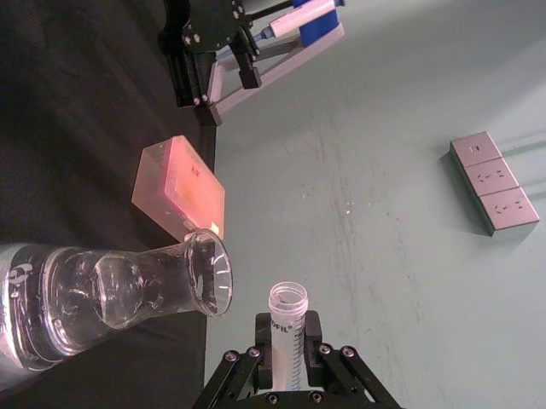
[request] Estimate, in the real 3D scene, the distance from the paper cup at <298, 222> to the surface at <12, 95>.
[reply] Not found
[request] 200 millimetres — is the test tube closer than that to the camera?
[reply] Yep
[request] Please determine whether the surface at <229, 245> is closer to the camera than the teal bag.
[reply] Teal bag not found
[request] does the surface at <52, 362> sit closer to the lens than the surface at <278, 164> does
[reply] Yep
